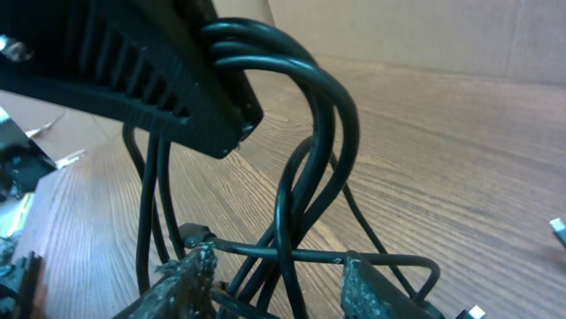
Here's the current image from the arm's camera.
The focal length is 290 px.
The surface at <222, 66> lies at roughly 0.08 m from the camera.
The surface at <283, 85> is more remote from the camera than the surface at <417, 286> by 0.47 m.
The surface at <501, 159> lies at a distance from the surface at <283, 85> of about 0.50 m.
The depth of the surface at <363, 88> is 0.57 m.
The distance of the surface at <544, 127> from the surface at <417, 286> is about 0.26 m.
